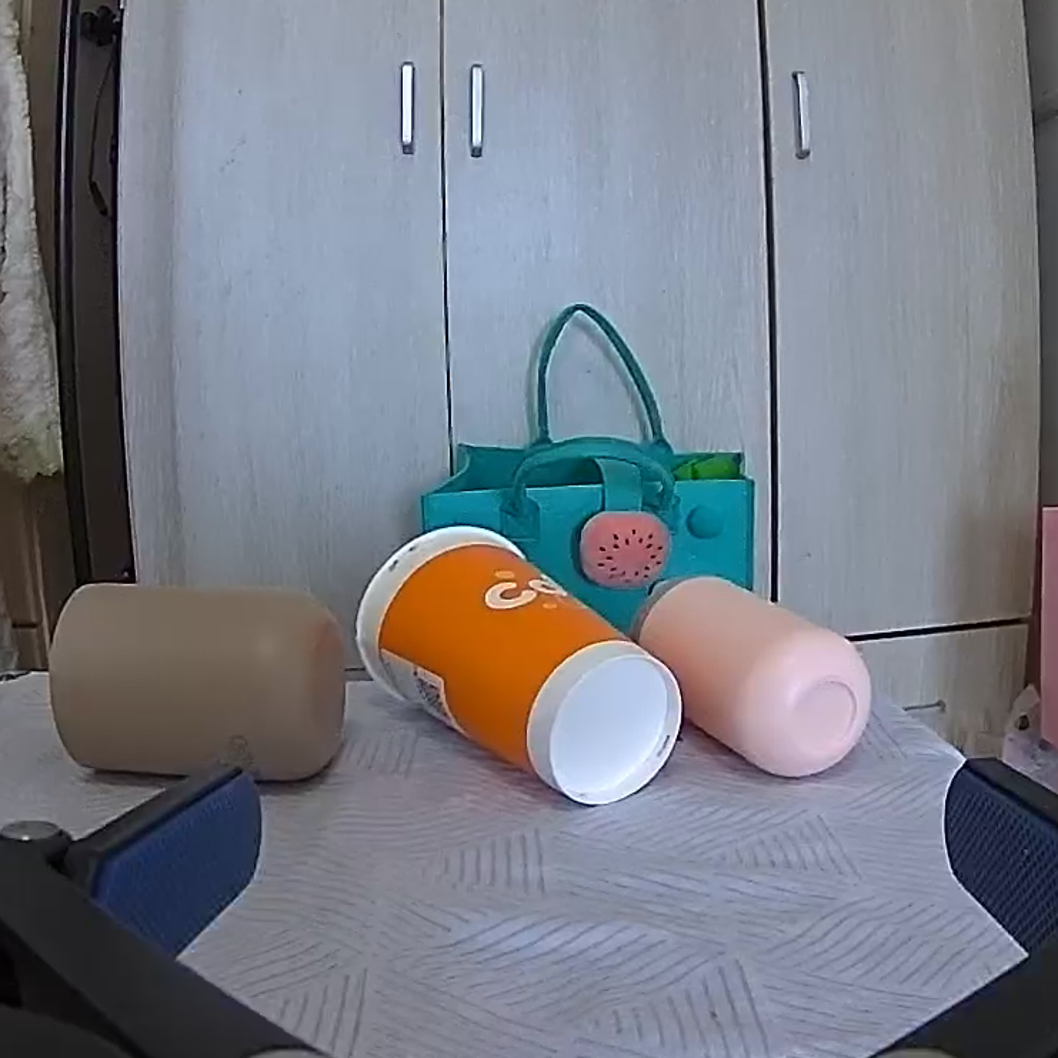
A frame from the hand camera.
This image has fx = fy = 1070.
To reach the orange cup at pixel (461, 628), does the pink cup at pixel (771, 686) need to go left or right, judging by the image?
A: right
B: left
Answer: B
Considering the location of the pink cup at pixel (771, 686), what displacement along the camera's left/right, up/down and forward/back would the brown cup at pixel (169, 680) need to reach it?
A: left 22 centimeters, then down 0 centimeters, then forward 2 centimeters
B: right 22 centimeters, then down 0 centimeters, then forward 2 centimeters
Answer: B
Given a 2 centimeters finger opening, is the pink cup at pixel (771, 686) too wide?
A: No
B: Yes
Answer: B
Is the gripper opening of 20 centimeters wide enough to fit around the orange cup at pixel (461, 628)?
A: No
B: Yes
Answer: B
